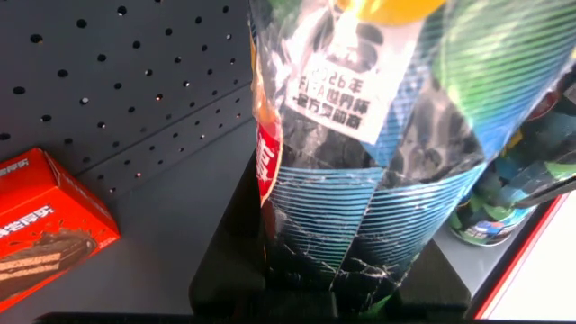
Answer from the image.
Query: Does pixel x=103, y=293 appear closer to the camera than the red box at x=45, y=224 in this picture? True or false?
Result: false
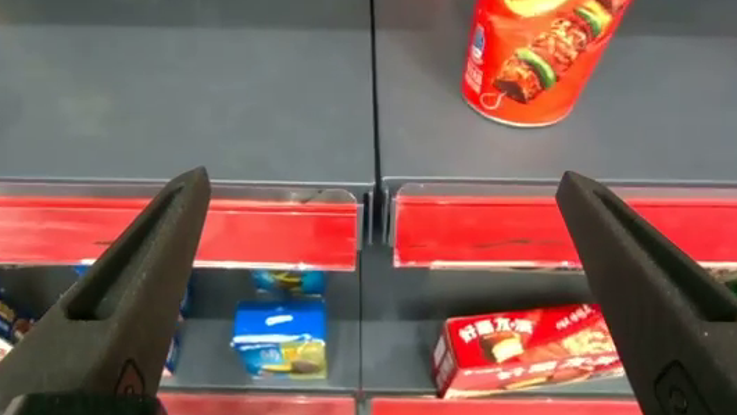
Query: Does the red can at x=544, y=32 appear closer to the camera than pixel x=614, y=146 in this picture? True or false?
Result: true
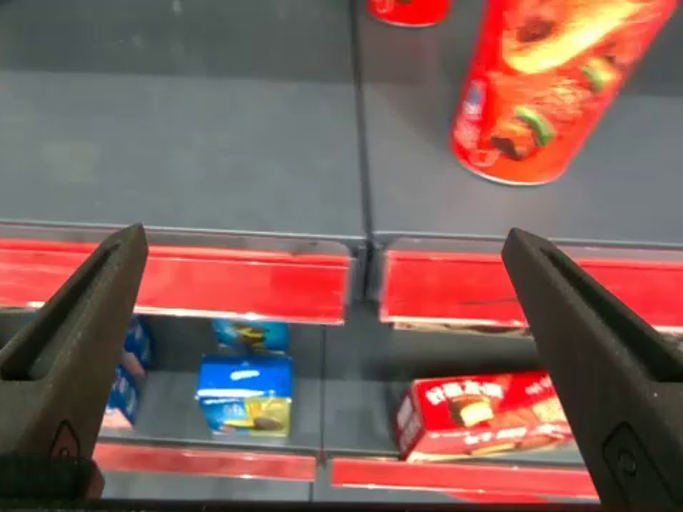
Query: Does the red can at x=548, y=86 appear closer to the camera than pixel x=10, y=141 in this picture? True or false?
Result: true
